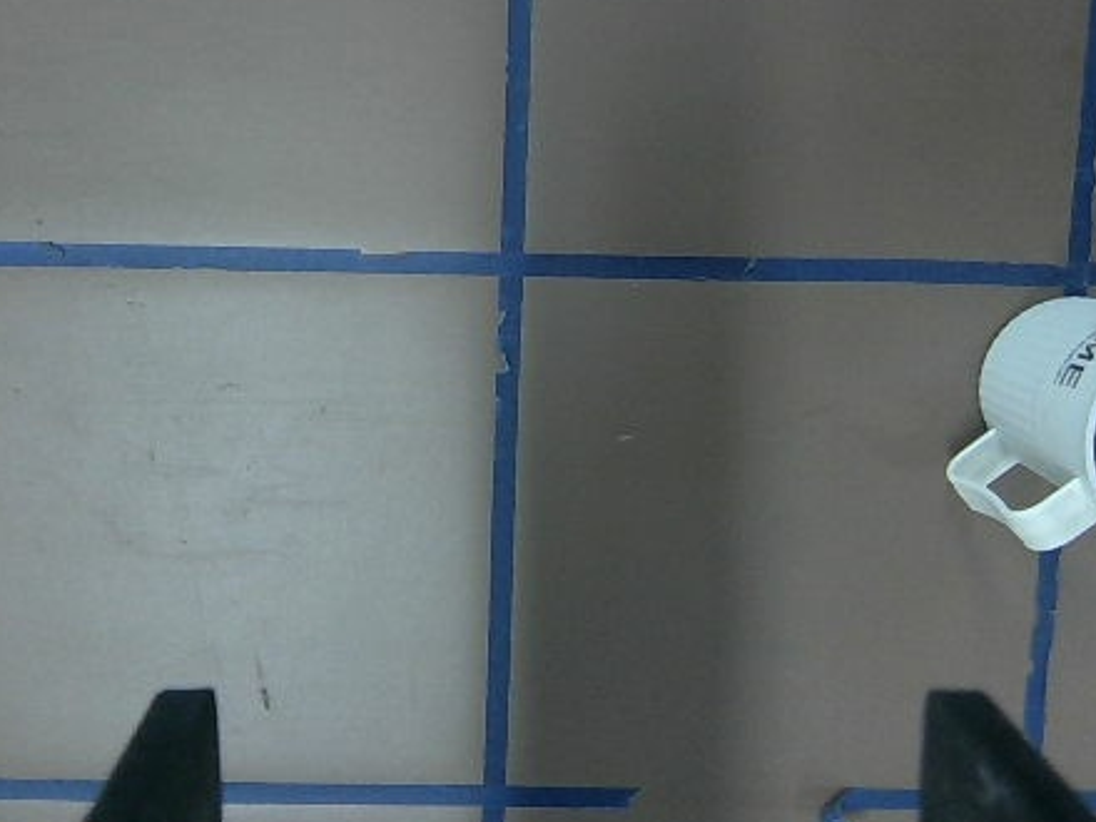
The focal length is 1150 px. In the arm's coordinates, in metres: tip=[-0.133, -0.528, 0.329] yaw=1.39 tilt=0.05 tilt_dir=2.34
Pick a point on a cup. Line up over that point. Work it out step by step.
Cup: at (1072, 377)
Where the gripper would land: (488, 381)
Gap right in the image: about 0.211 m
Gap up in the image: about 0.007 m
Image right, in the arm's axes = (cos(yaw), sin(yaw)) = (cos(1.39), sin(1.39)) = (0.180, 0.984)
Image up, in the arm's axes = (-sin(yaw), cos(yaw)) = (-0.984, 0.180)
Move = gap right * image right + gap up * image up = 0.211 * (0.180, 0.984) + 0.007 * (-0.984, 0.180) = (0.031, 0.209) m
Goal = tip + move = (-0.133, -0.528) + (0.031, 0.209) = (-0.102, -0.319) m
Distance to move = sqrt(0.031^2 + 0.209^2) = 0.211 m
Lined up already (within 0.02 m)? 0.211 >= 0.02, so no
